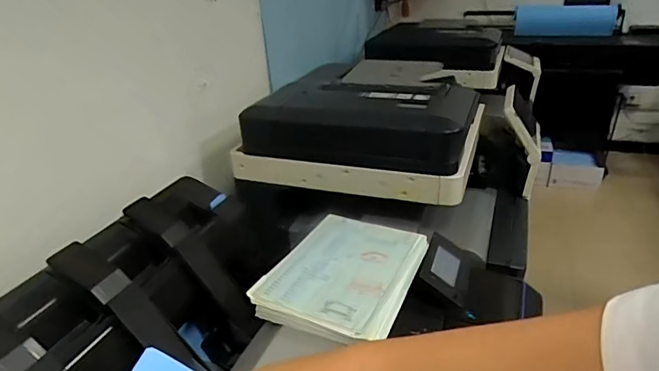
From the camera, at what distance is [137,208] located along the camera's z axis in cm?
87.6

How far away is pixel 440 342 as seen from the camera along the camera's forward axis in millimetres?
301

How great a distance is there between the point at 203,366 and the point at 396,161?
0.616 m

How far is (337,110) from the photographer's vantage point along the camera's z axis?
1174mm

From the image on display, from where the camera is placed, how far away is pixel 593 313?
0.256 metres

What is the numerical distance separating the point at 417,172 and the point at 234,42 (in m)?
0.953

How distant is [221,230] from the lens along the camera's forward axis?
3.339ft

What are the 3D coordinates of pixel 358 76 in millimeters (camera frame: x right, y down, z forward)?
(94, -359, 1545)

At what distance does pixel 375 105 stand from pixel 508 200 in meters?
0.471

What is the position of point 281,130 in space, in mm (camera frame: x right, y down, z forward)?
(-124, -141, 1206)

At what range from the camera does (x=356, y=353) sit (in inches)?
12.74

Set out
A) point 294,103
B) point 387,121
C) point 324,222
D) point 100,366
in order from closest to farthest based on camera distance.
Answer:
point 100,366
point 324,222
point 387,121
point 294,103

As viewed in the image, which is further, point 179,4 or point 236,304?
point 179,4

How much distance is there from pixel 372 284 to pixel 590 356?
1.870ft

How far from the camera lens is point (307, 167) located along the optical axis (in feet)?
4.069

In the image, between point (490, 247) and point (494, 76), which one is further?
point (494, 76)

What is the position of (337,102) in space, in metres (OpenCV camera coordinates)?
(0.020, -0.216, 1.231)

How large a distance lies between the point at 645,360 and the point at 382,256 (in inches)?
26.11

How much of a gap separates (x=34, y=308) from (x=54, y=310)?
34 millimetres

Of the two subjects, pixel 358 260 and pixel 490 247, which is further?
pixel 490 247

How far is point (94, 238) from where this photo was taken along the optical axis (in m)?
0.877

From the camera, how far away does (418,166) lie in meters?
1.104

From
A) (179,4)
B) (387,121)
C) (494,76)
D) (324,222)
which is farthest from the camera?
(494,76)
